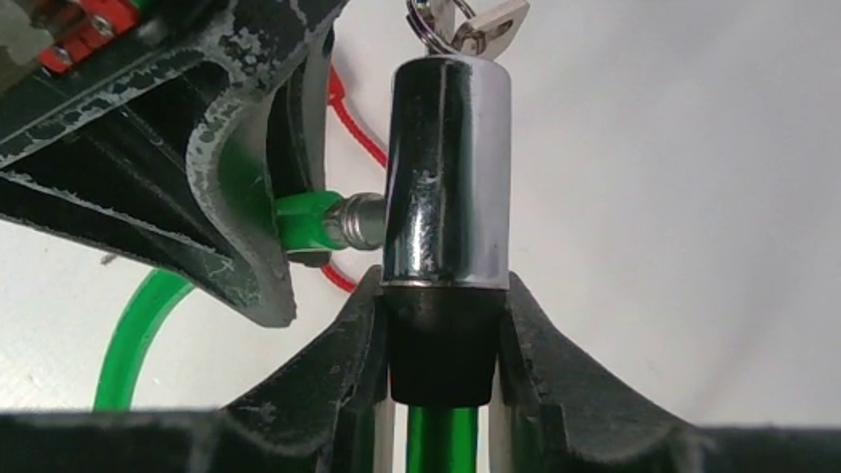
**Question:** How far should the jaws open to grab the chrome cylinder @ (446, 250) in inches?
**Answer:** My estimate is 0.8 inches.

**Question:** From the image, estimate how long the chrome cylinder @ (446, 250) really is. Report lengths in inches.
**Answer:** Roughly 1.5 inches.

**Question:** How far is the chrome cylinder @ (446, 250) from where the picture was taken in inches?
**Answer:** Looks like 4.4 inches.

